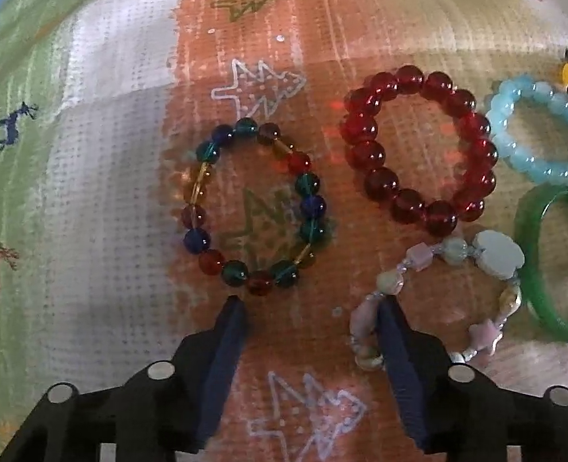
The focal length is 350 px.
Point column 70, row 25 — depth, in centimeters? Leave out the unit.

16.3

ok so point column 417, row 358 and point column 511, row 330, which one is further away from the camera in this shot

point column 511, row 330

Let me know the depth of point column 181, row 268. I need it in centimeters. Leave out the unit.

12.7

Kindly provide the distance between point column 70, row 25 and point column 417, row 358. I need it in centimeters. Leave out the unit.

24.6

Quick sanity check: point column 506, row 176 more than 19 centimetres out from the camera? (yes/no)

no

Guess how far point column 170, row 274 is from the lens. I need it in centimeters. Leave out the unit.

12.6

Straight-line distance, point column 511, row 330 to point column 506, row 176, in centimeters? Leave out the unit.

6.5

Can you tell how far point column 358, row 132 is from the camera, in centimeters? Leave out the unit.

13.6

